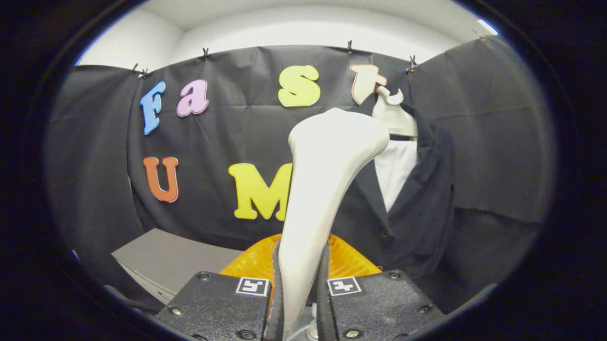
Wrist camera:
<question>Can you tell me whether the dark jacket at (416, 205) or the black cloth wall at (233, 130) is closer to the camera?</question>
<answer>The dark jacket.</answer>
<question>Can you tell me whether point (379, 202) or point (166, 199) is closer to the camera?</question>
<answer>Point (379, 202).</answer>
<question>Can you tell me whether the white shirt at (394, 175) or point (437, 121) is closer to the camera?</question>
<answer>The white shirt at (394, 175).</answer>
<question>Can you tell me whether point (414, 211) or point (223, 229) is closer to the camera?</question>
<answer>Point (414, 211).</answer>
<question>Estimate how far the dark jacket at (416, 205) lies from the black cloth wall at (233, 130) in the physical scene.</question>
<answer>739 millimetres.</answer>
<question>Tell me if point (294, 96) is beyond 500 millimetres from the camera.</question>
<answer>Yes.</answer>
